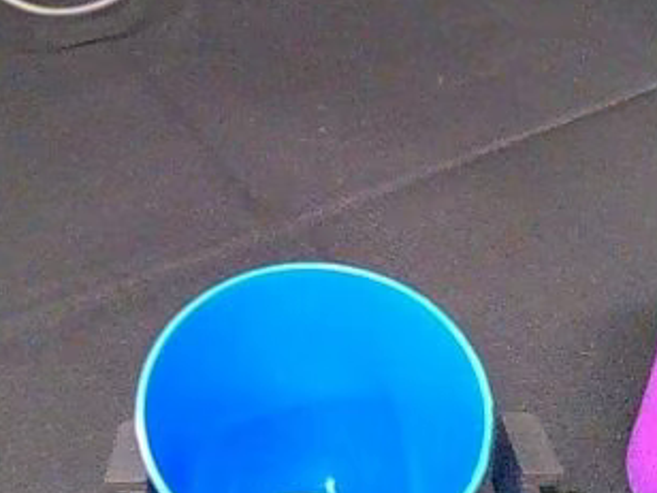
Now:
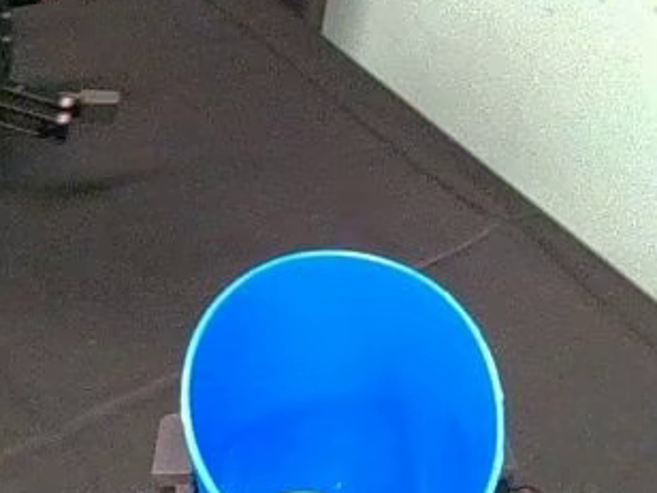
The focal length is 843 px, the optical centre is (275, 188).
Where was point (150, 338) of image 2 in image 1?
[389, 125]
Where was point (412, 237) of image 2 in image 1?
out of view
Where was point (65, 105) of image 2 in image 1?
out of view
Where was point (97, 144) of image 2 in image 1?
out of view
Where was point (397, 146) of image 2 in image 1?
out of view
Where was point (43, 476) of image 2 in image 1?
hidden
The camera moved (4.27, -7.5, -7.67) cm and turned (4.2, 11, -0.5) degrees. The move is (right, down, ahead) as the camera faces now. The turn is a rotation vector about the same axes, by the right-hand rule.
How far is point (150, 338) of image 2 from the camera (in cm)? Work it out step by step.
Same point in image 1: (389, 125)
Lens distortion: small
Without the rotation = (389, 125) rotated by (-4.2, -11, 0.5) degrees = (227, 188)
Shift in y = 188 - 338 = -150 px
Pixels from centre = 188 - 188 = 0 px
Depth = (focal length * move down - pixels from centre * move ahead) / shift = (843 * (-7.5) - 0 * (-7.67)) / (-150) = (-6322.5 - 0) / (-150) = -6322.5 / (-150) = 42.1 cm
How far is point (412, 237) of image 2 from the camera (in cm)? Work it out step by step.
Same point in image 1: out of view, so can't triangulate
Depth by eye ≈ 51.1 cm
